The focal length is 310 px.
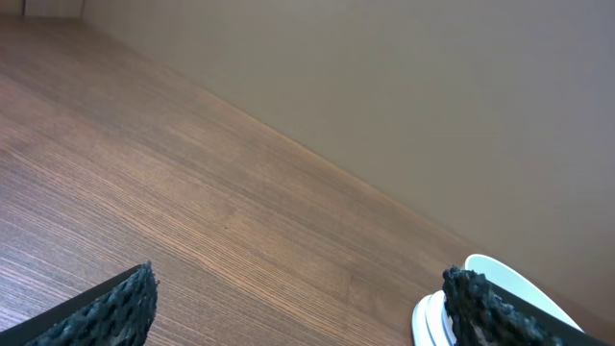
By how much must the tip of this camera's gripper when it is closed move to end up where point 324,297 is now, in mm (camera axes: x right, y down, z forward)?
(18, 98, 238)

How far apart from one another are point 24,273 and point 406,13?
22.29 inches

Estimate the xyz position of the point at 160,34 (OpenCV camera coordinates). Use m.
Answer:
(-0.277, -0.263, 0.582)

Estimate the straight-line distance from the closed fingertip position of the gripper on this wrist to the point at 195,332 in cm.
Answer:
18.8

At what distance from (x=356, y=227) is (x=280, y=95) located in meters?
0.29

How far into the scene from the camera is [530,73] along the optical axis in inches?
20.02

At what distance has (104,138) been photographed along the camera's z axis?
35.3 cm

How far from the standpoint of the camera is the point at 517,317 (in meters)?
0.07

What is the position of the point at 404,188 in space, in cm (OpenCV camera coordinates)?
(19.5, 3.0, 63.3)

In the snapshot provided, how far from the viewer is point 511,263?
661 millimetres

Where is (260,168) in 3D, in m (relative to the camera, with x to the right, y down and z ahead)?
(-0.071, -0.008, 0.473)

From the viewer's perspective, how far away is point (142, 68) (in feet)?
1.76

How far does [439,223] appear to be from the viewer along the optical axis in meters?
0.65

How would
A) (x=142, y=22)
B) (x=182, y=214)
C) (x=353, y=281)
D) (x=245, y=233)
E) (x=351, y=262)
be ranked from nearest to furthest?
(x=182, y=214)
(x=245, y=233)
(x=353, y=281)
(x=351, y=262)
(x=142, y=22)

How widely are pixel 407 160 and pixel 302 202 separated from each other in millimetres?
261

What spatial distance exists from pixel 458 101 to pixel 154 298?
0.57 meters

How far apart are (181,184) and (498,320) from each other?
1.130 feet

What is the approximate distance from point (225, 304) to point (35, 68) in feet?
1.27

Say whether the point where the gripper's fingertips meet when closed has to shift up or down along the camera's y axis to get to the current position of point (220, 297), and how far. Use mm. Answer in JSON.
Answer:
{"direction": "down", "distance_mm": 74}

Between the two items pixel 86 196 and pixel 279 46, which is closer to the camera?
pixel 86 196

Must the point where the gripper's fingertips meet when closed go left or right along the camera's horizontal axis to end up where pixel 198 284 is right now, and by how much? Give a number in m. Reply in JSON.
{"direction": "left", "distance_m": 0.095}

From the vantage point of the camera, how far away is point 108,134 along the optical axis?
363 millimetres

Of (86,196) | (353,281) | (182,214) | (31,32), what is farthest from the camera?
(31,32)

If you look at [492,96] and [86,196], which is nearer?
[86,196]

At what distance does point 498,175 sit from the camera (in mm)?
588

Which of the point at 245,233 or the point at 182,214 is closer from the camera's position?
the point at 182,214

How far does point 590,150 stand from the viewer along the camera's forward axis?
21.27 inches
